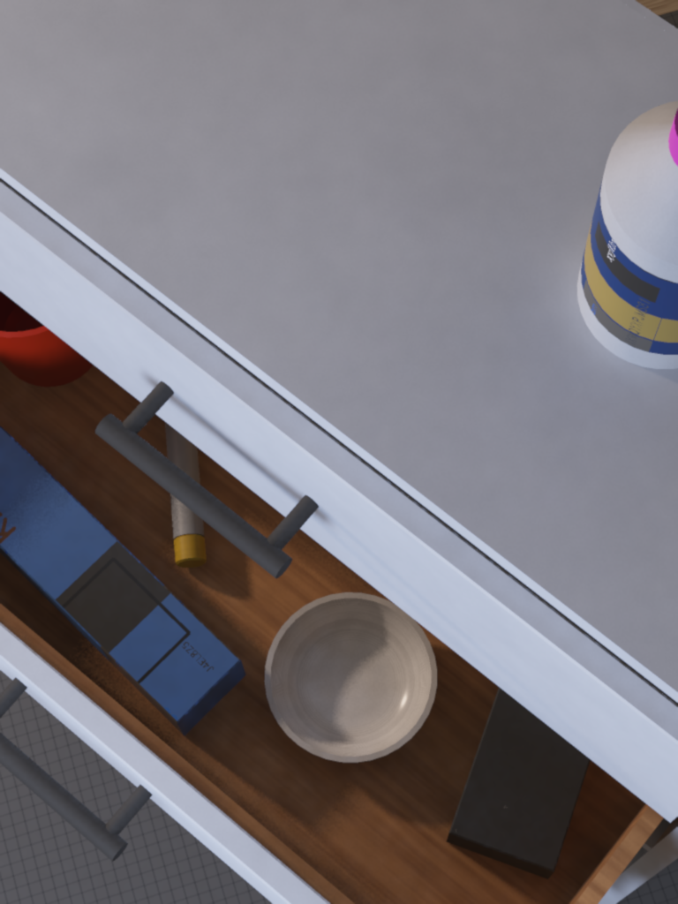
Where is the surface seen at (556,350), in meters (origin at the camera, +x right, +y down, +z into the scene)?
(0.085, -0.040, 0.705)

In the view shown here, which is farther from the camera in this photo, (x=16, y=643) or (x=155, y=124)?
(x=16, y=643)

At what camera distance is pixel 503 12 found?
755mm

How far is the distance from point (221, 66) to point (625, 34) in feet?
0.552

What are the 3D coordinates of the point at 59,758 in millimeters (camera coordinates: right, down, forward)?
(-188, 207, 1221)

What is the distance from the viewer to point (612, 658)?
2.227 ft

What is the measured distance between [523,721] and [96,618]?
221mm

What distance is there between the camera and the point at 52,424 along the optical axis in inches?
38.98

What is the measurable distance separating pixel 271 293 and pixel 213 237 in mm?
34

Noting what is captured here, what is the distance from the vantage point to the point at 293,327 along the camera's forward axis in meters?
0.711

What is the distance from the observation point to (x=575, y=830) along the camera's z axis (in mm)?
913

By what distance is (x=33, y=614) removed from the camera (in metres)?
0.955

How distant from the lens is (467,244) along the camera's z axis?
0.721 meters

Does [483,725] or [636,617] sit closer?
[636,617]

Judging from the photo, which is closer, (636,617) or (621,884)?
(636,617)

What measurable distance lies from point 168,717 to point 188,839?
31.2 centimetres

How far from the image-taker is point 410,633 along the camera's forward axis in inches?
36.65
